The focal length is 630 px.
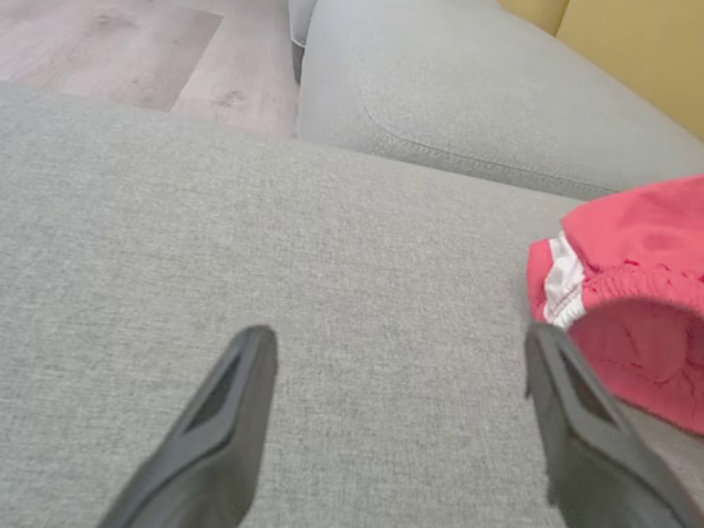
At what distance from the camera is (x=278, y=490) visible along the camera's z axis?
178mm

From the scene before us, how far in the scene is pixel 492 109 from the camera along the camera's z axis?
0.68m

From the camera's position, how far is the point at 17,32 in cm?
158.5

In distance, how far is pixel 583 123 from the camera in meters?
0.72

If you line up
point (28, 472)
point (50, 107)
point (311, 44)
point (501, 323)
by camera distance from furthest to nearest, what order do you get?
point (311, 44) > point (50, 107) > point (501, 323) > point (28, 472)

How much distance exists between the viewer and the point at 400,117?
2.103 ft

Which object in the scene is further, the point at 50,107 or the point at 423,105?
the point at 423,105

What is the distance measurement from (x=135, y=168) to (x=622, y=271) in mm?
231

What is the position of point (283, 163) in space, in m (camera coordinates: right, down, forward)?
(-0.039, -0.058, 0.373)

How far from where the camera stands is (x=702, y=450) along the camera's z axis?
0.24m

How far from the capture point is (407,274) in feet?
0.94

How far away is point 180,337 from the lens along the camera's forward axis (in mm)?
219

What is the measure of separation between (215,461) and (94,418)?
122mm

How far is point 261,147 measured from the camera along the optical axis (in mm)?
391

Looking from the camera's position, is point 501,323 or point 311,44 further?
point 311,44

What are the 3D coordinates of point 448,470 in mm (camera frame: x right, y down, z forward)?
(31, 66, 195)

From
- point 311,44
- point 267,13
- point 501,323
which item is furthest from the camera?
point 267,13

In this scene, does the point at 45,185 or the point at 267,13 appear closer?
the point at 45,185

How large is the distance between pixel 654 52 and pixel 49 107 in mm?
1117

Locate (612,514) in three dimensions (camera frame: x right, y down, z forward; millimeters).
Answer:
(33, 32, 77)

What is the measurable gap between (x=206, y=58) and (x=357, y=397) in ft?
5.71

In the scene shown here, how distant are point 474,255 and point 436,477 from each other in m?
0.15

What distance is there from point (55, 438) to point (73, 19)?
187.3cm
